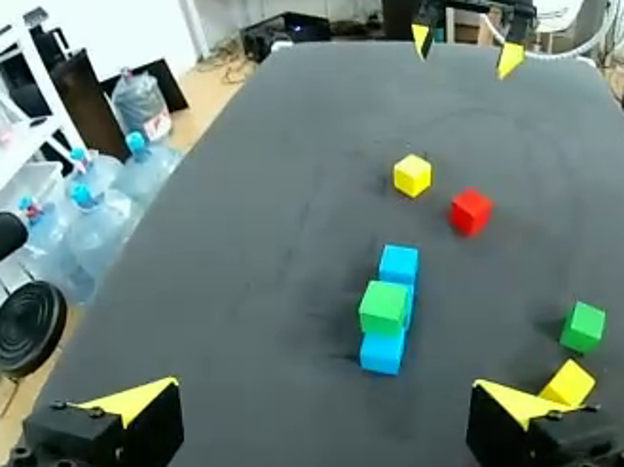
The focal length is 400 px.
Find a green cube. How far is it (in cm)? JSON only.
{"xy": [384, 306], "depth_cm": 28.7}
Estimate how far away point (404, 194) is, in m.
0.45
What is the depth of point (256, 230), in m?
0.44
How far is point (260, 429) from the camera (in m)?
0.29
